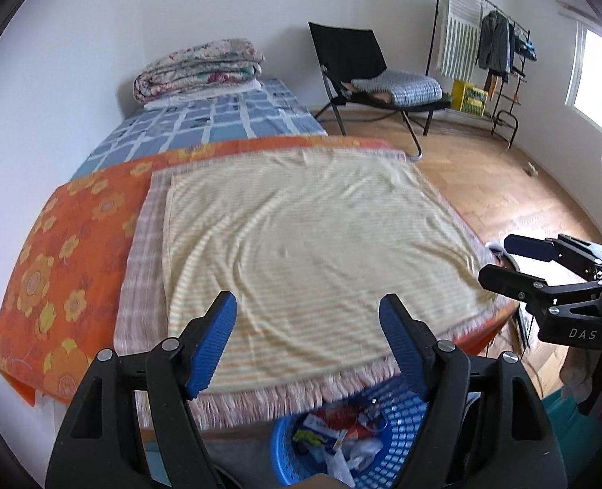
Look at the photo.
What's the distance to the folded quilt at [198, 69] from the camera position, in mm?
~957 millimeters
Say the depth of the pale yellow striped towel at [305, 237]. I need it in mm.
~384 millimeters
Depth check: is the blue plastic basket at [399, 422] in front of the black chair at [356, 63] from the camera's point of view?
yes
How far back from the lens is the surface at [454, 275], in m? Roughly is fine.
~0.35 meters
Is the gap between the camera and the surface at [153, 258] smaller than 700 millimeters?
yes
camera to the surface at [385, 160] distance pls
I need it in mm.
~586 millimeters
